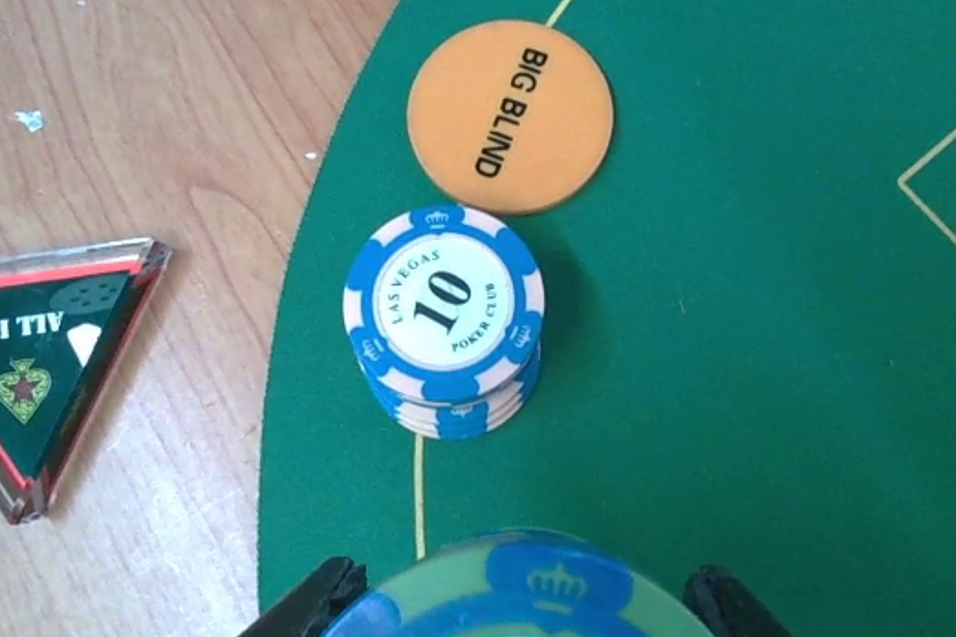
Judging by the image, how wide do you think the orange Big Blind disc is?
4.9 cm
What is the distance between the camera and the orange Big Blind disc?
17.0 cm
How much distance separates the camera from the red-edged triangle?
16.4 cm
